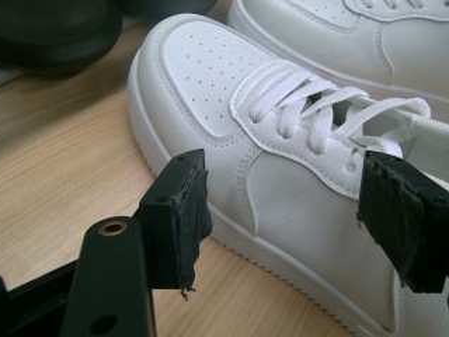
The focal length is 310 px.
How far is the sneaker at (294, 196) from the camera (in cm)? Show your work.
Real size: about 10.9 cm
Endpoints: (258, 265), (352, 87)
Apparent size = sqrt((352 - 258)^2 + (265 - 87)^2) = 201 px
Depth = focal length * real size / apparent size = 310 * 10.9 / 201 = 16.8 cm
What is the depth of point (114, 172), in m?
0.181
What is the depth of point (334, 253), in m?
0.142
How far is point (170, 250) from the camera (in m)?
0.073
